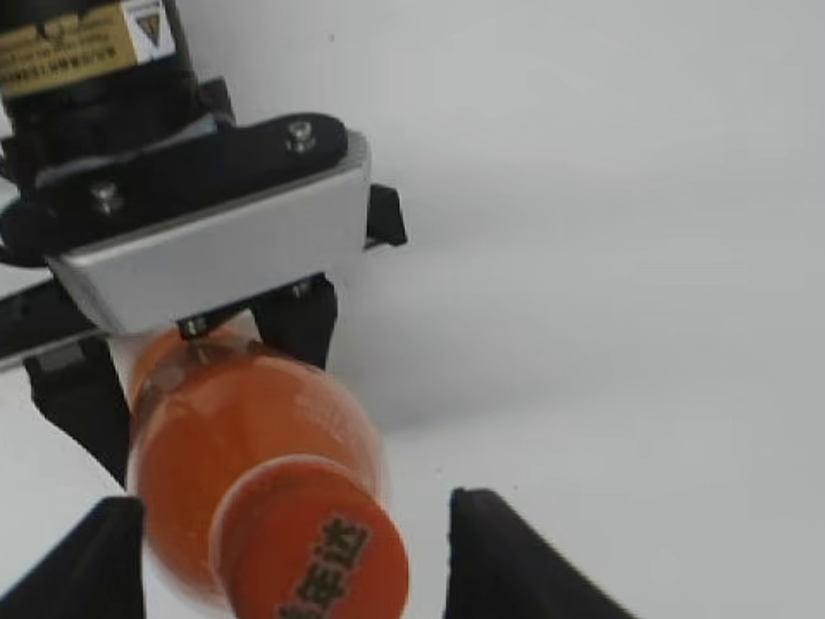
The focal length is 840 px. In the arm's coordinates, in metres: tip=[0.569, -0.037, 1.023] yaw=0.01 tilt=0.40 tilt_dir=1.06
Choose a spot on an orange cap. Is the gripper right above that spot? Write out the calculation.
Orange cap: at (312, 566)
Spot straight below the gripper: (302, 555)
Offset right in the picture ≈ 0.002 m
Offset up in the picture ≈ -0.001 m
Picture right, in the arm's axes = (cos(yaw), sin(yaw)) = (cos(0.01), sin(0.01)) = (1.000, 0.010)
Picture up, in the arm's axes = (-sin(yaw), cos(yaw)) = (-0.010, 1.000)
Move = offset right × picture right + offset up × picture up = 0.002 × (1.000, 0.010) + (-0.001) × (-0.010, 1.000) = (0.002, -0.001) m
New position = tip + move = (0.569, -0.037) + (0.002, -0.001) = (0.571, -0.038) m
Length of the move = √(0.002² + (-0.001)²) = 0.002 m
Lined up (within 0.02 m)? 0.002 < 0.02, so yes
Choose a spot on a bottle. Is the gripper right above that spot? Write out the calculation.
Bottle: at (240, 414)
Spot straight below the gripper: (302, 555)
Offset right in the picture ≈ -0.002 m
Offset up in the picture ≈ 0.015 m
Picture right, in the arm's axes = (cos(yaw), sin(yaw)) = (cos(0.01), sin(0.01)) = (1.000, 0.010)
Picture up, in the arm's axes = (-sin(yaw), cos(yaw)) = (-0.010, 1.000)
Move = offset right × picture right + offset up × picture up = -0.002 × (1.000, 0.010) + 0.015 × (-0.010, 1.000) = (-0.002, 0.015) m
New position = tip + move = (0.569, -0.037) + (-0.002, 0.015) = (0.567, -0.022) m
Length of the move = √((-0.002)² + 0.015²) = 0.015 m
Lined up (within 0.02 m)? 0.015 < 0.02, so yes
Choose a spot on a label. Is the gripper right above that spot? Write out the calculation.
Label: at (112, 38)
Spot straight below the gripper: (302, 555)
Offset right in the picture ≈ -0.023 m
Offset up in the picture ≈ 0.101 m
Picture right, in the arm's axes = (cos(yaw), sin(yaw)) = (cos(0.01), sin(0.01)) = (1.000, 0.010)
Picture up, in the arm's axes = (-sin(yaw), cos(yaw)) = (-0.010, 1.000)
Move = offset right × picture right + offset up × picture up = -0.023 × (1.000, 0.010) + 0.101 × (-0.010, 1.000) = (-0.024, 0.101) m
New position = tip + move = (0.569, -0.037) + (-0.024, 0.101) = (0.545, 0.064) m
Length of the move = √((-0.024)² + 0.101²) = 0.104 m
Lined up (within 0.02 m)? 0.104 ≥ 0.02, so no
